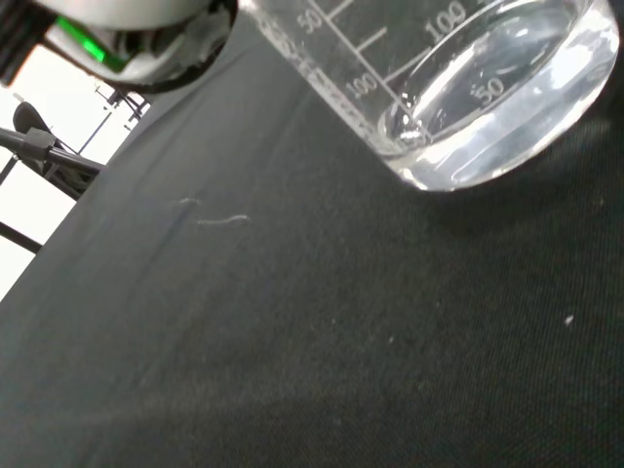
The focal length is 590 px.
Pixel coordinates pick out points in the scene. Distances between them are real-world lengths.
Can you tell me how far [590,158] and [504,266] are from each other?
0.093 feet

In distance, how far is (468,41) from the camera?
125mm

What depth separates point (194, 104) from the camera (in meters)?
0.533

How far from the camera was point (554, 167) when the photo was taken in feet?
0.419

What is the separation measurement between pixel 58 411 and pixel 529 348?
0.222 meters

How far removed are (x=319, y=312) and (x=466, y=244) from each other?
0.045 metres

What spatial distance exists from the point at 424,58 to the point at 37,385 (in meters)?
0.272

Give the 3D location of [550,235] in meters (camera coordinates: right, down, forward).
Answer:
(0.045, 0.000, 0.116)

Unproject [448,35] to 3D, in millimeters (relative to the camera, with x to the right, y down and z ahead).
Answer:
(27, -41, 124)

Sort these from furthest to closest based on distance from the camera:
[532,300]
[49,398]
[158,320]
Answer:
[49,398] → [158,320] → [532,300]

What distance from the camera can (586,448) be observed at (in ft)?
0.276

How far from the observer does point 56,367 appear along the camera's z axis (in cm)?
30.6

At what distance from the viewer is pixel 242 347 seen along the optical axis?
17.6 centimetres

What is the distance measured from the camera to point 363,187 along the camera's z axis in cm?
18.7

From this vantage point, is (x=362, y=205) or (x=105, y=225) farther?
(x=105, y=225)

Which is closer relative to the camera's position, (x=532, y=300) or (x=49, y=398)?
(x=532, y=300)

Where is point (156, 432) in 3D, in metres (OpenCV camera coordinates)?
(-0.048, 0.060, 0.181)

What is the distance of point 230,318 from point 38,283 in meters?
0.382

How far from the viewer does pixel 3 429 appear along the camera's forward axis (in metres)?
0.302

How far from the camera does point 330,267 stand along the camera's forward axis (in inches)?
6.66

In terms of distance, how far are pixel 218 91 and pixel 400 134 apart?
375 millimetres

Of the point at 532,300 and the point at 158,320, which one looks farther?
the point at 158,320

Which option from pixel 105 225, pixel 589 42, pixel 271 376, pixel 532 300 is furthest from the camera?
pixel 105 225
